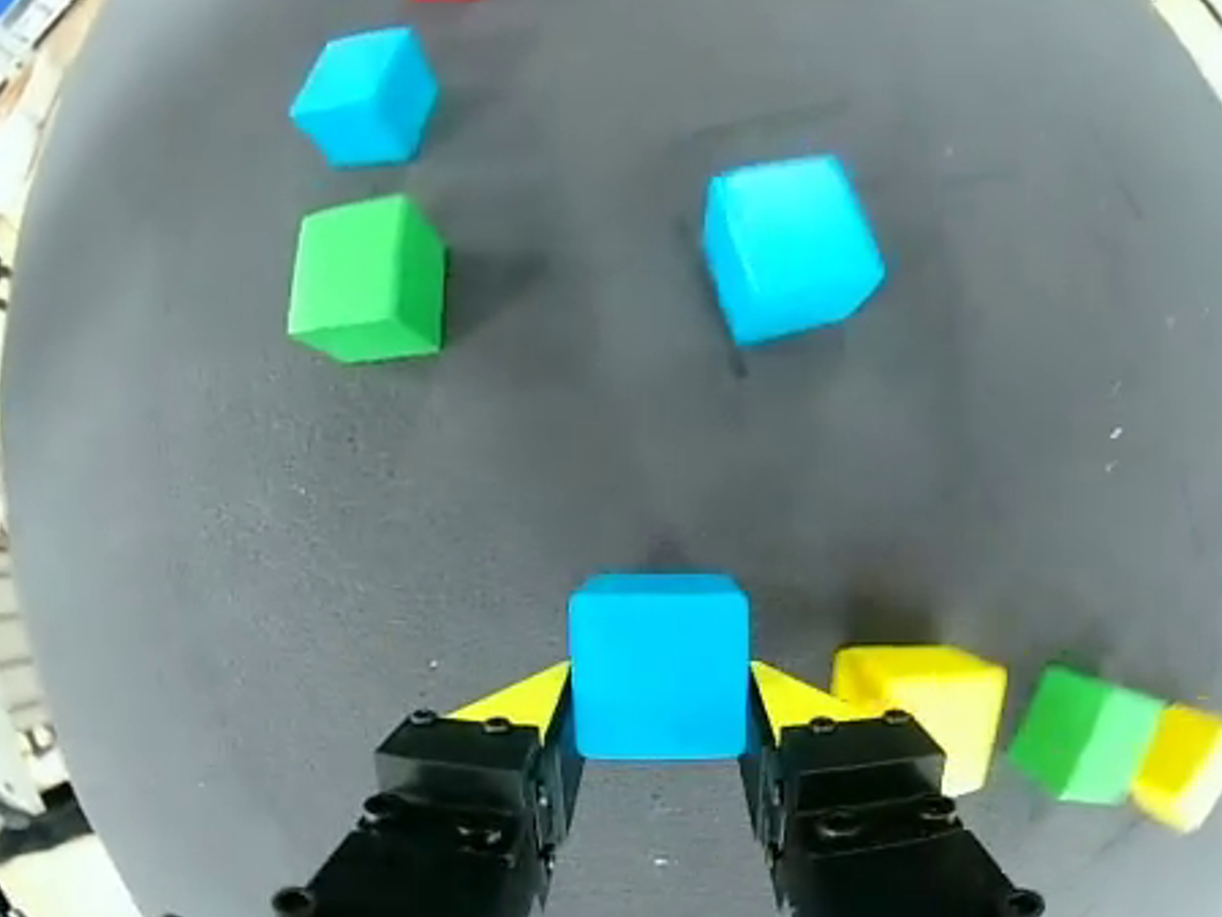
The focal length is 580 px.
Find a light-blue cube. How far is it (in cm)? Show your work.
Position in the image: (659, 670)
Opposite edges: (570, 668), (747, 668)
Apparent size = 747 - 570 = 177 px
Real size ≈ 2.8 cm
Distance from the camera = focal length * real size / apparent size = 580 * 2.8 / 177 = 9.2 cm
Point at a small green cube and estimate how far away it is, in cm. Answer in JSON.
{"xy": [1090, 733], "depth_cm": 10.6}
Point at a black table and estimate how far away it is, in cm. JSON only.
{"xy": [665, 425], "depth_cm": 13.5}
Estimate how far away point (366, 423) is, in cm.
13.3
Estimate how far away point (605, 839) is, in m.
0.13
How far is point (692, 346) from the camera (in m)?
0.14
